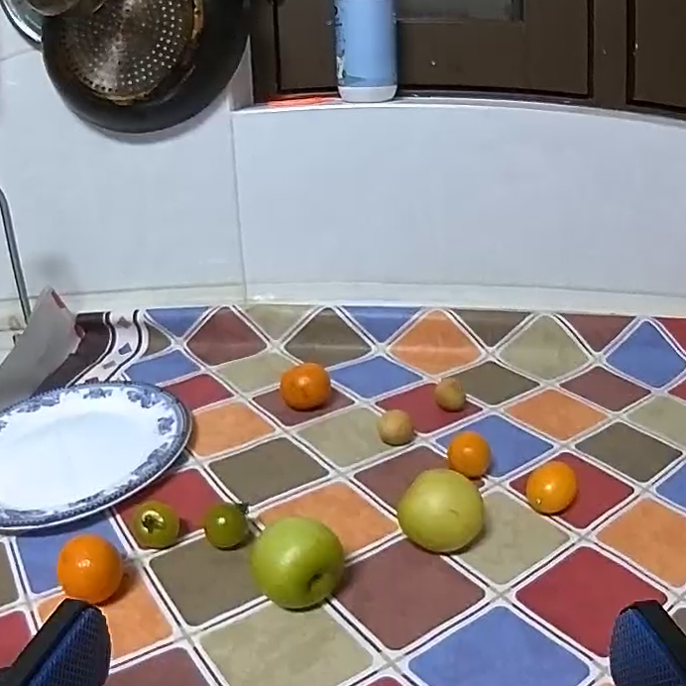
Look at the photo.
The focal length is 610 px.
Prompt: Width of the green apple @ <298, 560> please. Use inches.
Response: 2.0 in

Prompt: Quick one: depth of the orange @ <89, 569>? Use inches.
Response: 12.3 in

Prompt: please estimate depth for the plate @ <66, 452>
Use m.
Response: 0.463 m

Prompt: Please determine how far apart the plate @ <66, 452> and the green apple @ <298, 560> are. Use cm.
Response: 26.5 cm

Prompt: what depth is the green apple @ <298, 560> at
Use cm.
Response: 30.7 cm

